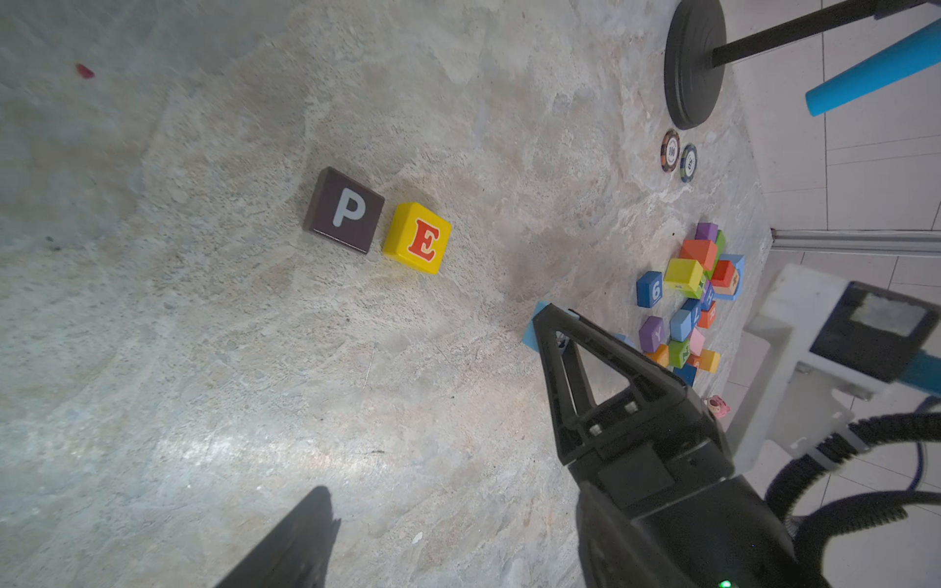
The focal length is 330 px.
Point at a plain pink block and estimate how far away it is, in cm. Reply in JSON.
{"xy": [697, 339], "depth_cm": 47.7}
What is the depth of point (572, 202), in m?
0.276
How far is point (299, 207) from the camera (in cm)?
15.6
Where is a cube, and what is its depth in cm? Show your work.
Pixel: (652, 280)
Edge pixels: (649, 271), (649, 307)
Span in pixels = 307 - 271 = 36 px
Real span ≈ 3.8 cm
Distance = focal length * real span / span in pixels = 330 * 3.8 / 36 = 34.8 cm
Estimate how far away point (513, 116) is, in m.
0.222
